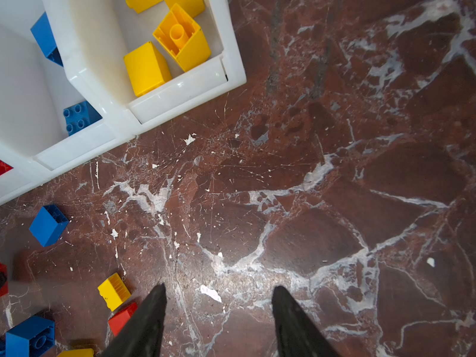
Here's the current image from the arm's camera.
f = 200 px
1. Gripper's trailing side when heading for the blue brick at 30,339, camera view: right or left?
right
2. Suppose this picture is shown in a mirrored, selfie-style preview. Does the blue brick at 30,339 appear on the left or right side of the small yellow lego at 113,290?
right
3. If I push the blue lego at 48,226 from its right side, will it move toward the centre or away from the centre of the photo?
away from the centre
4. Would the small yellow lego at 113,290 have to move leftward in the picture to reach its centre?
no
